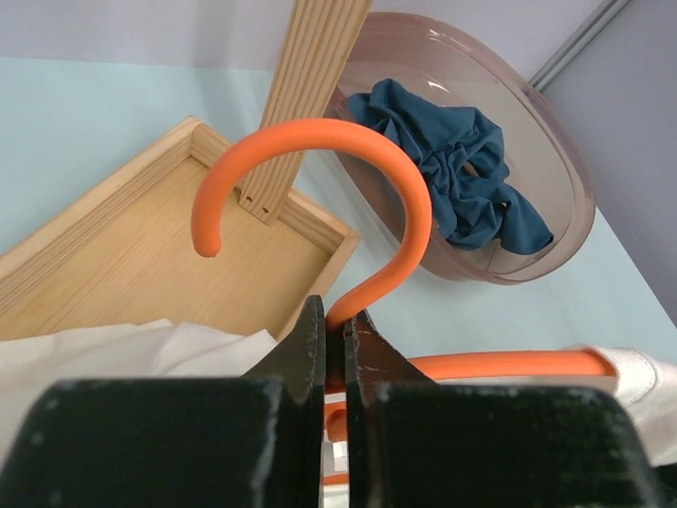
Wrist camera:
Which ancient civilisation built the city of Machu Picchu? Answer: Machu Picchu was built by the Inca.
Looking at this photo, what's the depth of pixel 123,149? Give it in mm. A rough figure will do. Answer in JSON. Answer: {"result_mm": 470}
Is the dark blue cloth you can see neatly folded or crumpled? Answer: Crumpled
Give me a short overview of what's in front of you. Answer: My black gripper is at an orange hanger with a curved hook, and there is white fabric on both sides. Behind it, a pale surface holds a light-coloured tray with raised edges and a see-through pinkish container with a blue cloth inside.
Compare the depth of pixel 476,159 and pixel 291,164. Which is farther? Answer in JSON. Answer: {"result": "pixel 476,159"}
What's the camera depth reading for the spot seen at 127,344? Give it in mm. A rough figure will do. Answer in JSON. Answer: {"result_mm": 362}
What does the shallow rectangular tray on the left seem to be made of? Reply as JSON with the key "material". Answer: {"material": "wood"}
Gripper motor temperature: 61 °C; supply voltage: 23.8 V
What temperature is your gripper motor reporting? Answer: 61 °C
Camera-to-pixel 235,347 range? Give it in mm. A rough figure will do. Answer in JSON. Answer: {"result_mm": 369}
